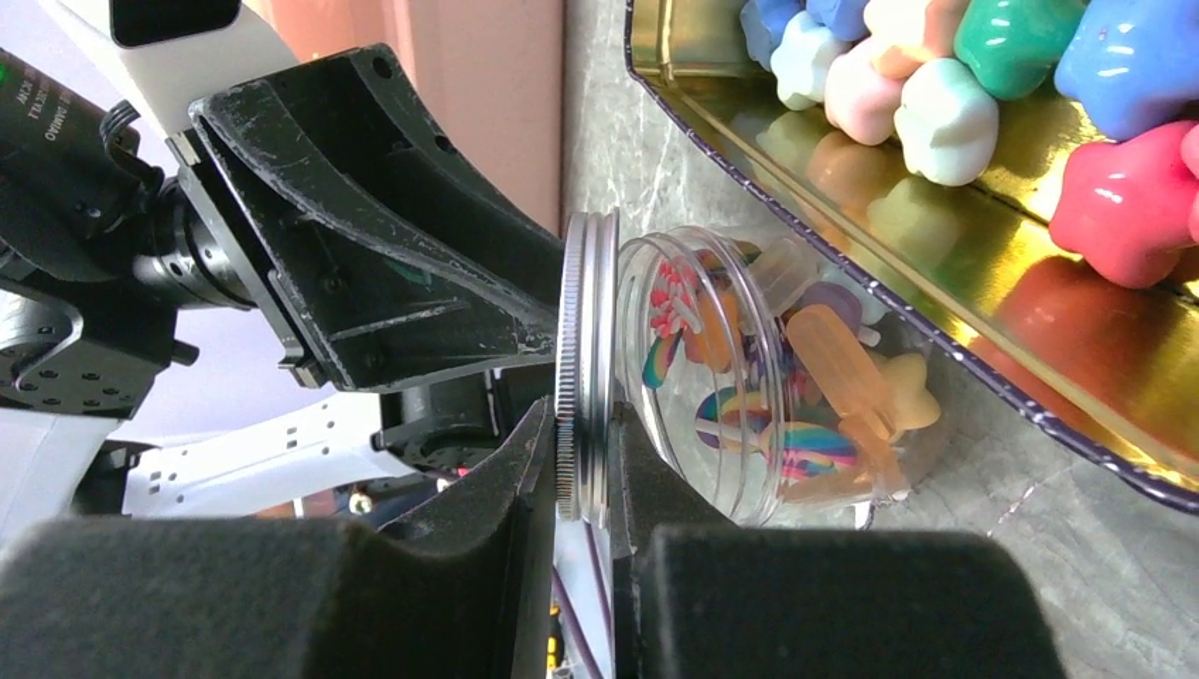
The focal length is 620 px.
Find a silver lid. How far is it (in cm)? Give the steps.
Pixel: (593, 229)
Endpoints: (580, 516), (590, 213)
Size in the image = sqrt((590 - 580)**2 + (516 - 213)**2) = 303 px
Real size ~ 7.0 cm
Distance = focal length * real size / size in the image = 620 * 7.0 / 303 = 14.3 cm
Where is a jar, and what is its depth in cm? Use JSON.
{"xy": [772, 368], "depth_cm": 14.9}
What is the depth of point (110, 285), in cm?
24.9
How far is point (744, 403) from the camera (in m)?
0.156
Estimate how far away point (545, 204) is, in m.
0.504
